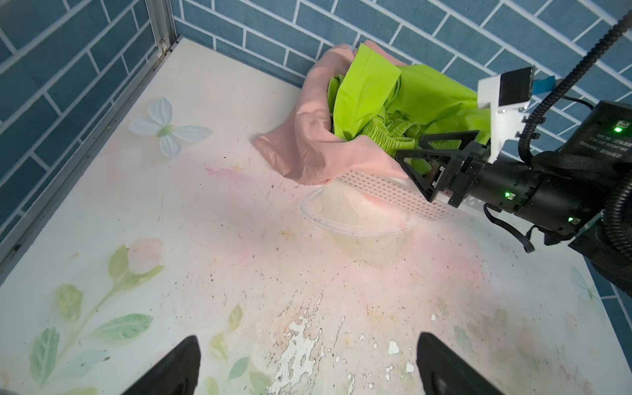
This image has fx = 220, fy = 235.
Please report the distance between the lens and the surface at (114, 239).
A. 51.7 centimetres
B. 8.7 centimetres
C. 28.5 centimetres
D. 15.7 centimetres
C

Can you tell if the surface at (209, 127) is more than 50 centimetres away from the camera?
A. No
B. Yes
A

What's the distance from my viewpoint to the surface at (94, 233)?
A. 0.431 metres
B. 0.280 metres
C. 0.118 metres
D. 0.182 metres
B

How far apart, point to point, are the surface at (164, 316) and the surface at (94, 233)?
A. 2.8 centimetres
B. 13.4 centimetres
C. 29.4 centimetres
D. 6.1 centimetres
B

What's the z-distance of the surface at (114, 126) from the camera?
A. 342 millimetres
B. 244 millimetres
A

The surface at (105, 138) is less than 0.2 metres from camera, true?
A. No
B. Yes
A

